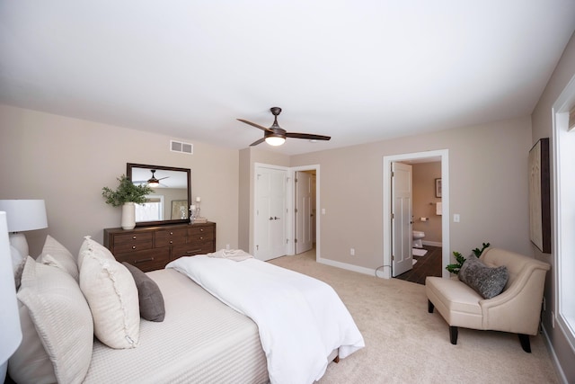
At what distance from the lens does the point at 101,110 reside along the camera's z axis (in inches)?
108

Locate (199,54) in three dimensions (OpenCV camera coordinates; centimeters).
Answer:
(-64, -100, 171)

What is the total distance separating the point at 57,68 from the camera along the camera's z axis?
188 cm

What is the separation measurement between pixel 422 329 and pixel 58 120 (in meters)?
4.87

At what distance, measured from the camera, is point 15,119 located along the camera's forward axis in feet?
8.85

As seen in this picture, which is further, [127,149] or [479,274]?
[127,149]

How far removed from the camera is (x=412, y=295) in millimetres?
3252

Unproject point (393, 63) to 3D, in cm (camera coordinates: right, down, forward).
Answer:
(81, -99, 180)

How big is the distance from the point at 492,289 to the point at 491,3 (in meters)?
2.23

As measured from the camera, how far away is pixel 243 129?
339cm

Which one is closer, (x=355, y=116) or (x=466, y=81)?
(x=466, y=81)

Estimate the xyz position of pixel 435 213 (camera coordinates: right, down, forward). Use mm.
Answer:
(4019, 586, 6379)

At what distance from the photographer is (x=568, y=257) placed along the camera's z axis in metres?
1.77

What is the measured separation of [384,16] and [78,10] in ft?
5.67

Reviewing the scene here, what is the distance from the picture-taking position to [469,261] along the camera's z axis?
2.60 metres

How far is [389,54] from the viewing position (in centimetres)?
169

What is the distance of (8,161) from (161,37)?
2.70m

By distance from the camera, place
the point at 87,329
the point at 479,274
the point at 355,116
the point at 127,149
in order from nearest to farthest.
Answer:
the point at 87,329, the point at 479,274, the point at 355,116, the point at 127,149

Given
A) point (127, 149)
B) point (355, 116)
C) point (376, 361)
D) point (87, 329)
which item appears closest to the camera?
point (87, 329)

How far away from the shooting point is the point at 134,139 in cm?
356

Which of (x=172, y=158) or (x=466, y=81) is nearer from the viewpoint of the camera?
(x=466, y=81)

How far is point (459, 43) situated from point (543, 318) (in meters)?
2.74

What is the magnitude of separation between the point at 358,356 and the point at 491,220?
260 cm
